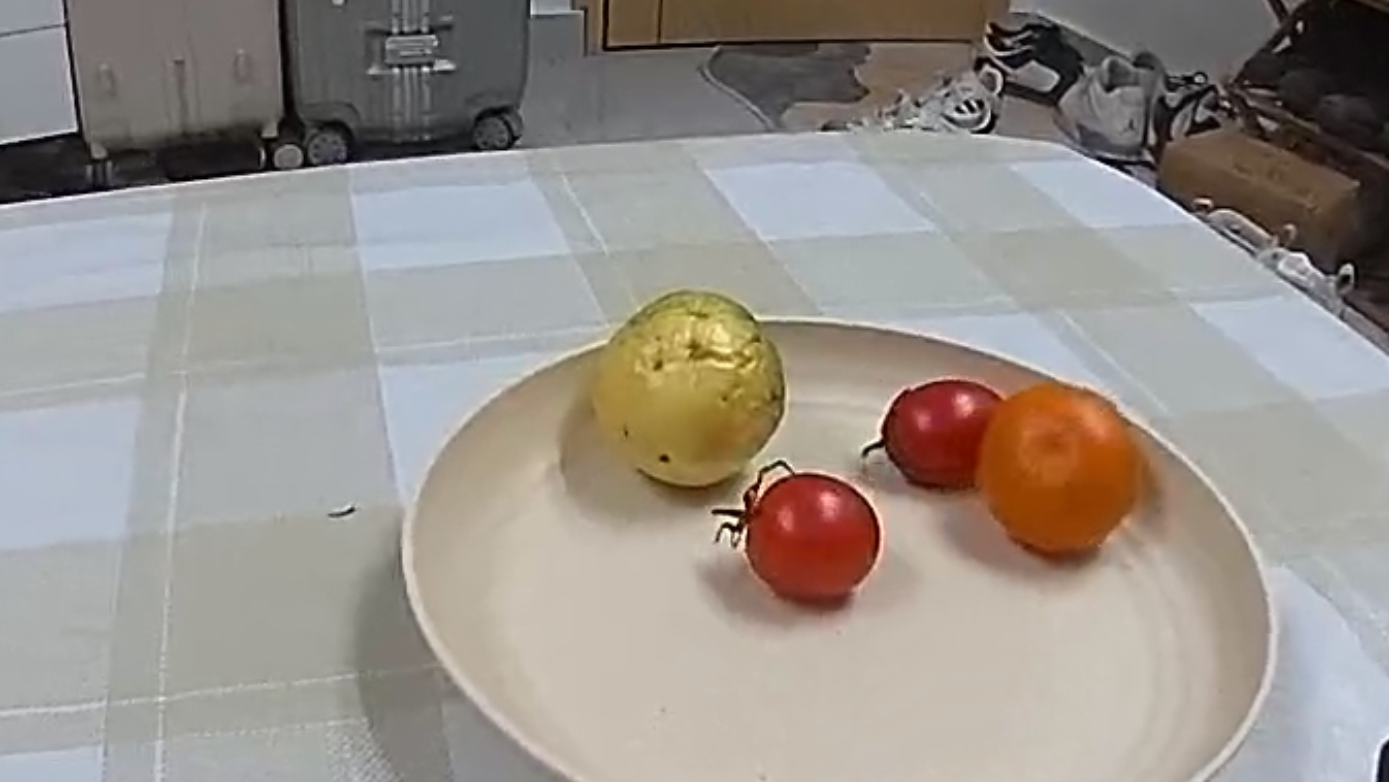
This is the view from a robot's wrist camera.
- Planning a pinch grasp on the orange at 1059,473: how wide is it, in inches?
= 1.7
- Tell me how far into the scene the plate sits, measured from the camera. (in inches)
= 10.5
